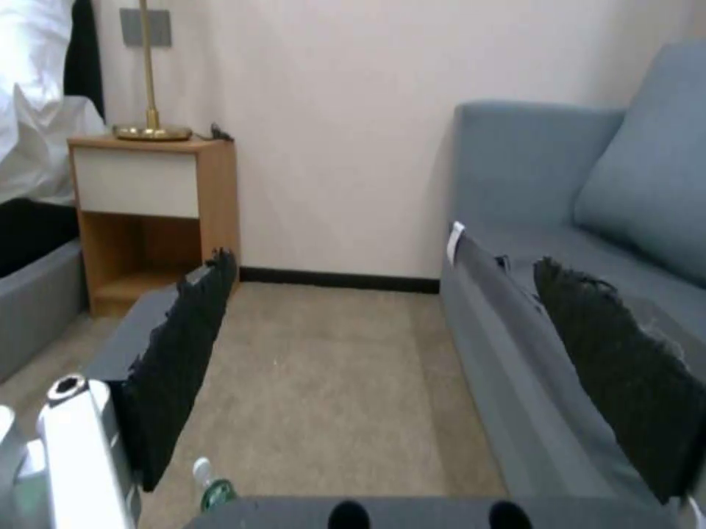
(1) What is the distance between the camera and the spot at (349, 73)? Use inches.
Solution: 51.6 in.
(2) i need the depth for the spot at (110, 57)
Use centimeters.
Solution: 131.3 cm.
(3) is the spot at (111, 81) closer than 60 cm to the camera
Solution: No.
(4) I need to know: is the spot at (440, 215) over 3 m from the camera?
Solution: No.
